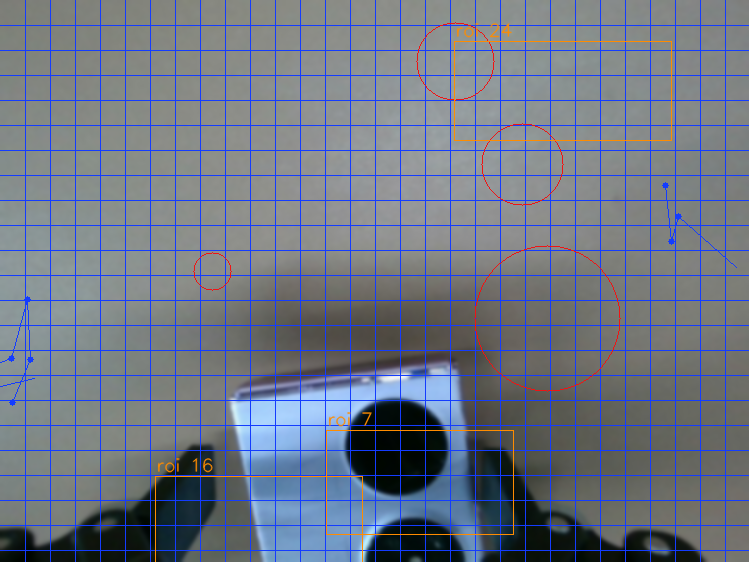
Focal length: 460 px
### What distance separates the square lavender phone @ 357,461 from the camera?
14.1 cm.

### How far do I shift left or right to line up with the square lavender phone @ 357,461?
0.4 cm to the right.

